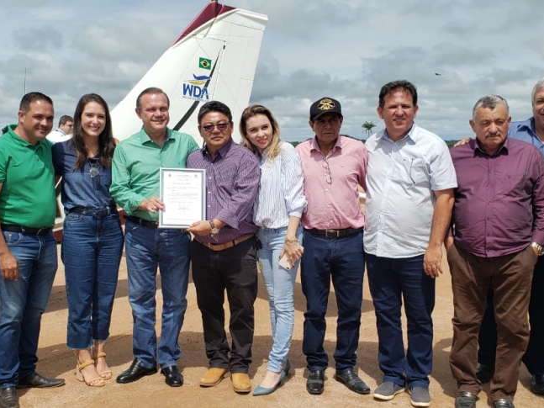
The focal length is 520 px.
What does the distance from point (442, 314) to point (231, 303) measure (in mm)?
3472

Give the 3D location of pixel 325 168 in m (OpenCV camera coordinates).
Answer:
(0.37, -0.24, 3.67)

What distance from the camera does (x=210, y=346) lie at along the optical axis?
12.8 feet

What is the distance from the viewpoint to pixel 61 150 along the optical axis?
354cm

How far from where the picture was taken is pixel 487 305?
4.32 metres

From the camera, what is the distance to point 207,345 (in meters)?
3.91

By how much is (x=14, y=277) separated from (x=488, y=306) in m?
3.51

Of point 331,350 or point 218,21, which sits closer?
point 331,350

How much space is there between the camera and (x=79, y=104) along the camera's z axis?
3515 mm

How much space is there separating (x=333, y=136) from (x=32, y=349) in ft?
8.76

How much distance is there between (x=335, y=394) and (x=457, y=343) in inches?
36.0

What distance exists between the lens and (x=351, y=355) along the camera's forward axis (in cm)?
396

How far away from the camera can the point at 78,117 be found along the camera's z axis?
351 cm

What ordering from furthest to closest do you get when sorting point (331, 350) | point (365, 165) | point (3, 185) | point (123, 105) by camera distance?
point (123, 105) > point (331, 350) > point (365, 165) > point (3, 185)

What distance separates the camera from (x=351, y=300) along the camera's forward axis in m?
3.77

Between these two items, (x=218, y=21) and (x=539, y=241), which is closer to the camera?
(x=539, y=241)

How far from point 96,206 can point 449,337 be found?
3.78 metres

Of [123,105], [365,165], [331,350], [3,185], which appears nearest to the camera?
[3,185]

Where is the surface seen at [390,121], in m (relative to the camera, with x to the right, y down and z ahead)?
(0.77, -0.54, 3.55)

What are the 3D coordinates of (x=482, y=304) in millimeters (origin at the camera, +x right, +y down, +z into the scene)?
(1402, 678, 3687)

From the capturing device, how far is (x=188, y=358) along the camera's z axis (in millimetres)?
4403

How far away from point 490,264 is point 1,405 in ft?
11.0

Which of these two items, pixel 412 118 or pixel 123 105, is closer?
pixel 412 118
